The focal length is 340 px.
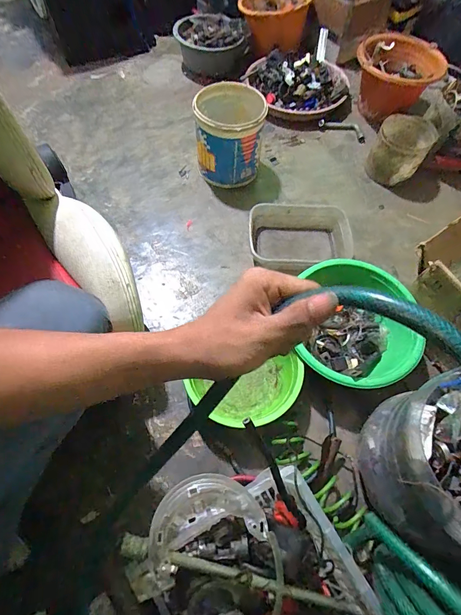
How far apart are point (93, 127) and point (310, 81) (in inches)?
27.12

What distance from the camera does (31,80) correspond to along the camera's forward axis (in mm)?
1131

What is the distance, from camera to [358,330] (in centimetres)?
71.8

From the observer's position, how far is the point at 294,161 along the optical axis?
1.009 m

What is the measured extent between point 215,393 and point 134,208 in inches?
22.07

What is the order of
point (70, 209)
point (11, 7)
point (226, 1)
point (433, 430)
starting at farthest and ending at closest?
point (226, 1), point (11, 7), point (70, 209), point (433, 430)

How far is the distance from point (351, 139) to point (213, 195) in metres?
0.511

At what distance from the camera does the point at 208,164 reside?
35.99 inches

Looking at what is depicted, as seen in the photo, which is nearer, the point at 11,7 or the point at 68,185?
the point at 68,185

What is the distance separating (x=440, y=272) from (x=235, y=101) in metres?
0.673

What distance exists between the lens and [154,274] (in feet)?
2.741

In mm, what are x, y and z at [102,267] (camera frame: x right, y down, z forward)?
(-210, -65, 556)

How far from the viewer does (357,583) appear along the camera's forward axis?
450 mm

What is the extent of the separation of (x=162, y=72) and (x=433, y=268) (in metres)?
1.047

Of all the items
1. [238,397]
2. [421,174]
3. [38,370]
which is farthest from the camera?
[421,174]

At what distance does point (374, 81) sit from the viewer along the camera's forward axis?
42.17 inches

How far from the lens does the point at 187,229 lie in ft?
2.930

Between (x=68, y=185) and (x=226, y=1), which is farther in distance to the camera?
(x=226, y=1)

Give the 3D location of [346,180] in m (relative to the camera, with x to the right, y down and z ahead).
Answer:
(0.333, -0.365, 0.978)

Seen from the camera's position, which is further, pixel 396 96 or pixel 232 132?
pixel 396 96

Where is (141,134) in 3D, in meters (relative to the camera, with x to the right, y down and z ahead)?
(-0.279, -0.540, 1.063)

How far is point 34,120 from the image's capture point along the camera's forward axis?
101.9cm
